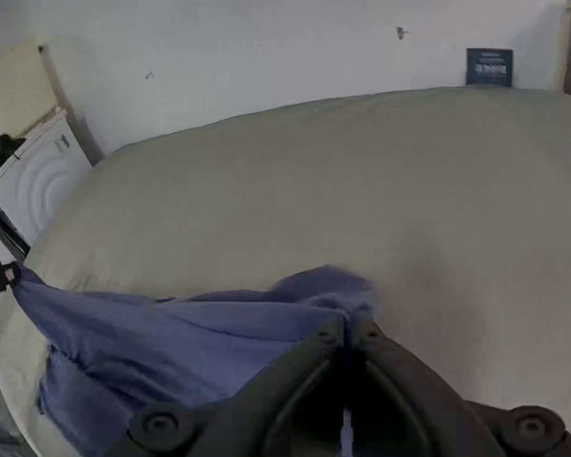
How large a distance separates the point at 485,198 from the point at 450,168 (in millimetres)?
94

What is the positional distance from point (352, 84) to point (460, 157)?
0.542m

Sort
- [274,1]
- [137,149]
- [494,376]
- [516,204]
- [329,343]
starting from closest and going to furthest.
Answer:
[329,343] < [494,376] < [516,204] < [274,1] < [137,149]

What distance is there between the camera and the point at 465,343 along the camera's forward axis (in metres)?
0.214

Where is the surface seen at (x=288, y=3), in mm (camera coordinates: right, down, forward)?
(-36, -693, 636)

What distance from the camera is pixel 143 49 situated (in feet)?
2.769

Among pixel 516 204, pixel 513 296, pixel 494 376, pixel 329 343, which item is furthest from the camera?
pixel 516 204

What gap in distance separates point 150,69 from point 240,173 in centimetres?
77.8

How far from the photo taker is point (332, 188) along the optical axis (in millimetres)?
451

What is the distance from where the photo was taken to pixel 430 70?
2.208ft

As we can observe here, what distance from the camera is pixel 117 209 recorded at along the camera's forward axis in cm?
69.5

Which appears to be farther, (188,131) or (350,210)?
(188,131)

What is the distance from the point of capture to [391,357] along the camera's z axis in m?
0.072

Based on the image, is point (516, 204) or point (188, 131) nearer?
point (516, 204)

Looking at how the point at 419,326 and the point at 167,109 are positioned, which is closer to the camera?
the point at 419,326

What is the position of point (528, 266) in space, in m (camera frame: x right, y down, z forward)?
(0.288, 0.056, 0.226)

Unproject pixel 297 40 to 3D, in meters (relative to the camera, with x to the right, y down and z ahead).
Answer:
(0.009, -0.602, 0.724)

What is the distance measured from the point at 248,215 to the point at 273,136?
1.010 ft

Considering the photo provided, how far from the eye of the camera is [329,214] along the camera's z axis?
1.350 ft

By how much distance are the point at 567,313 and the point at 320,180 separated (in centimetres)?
44.0

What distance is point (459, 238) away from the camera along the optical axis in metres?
0.296

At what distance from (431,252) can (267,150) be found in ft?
1.531

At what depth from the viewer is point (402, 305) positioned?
10.71 inches
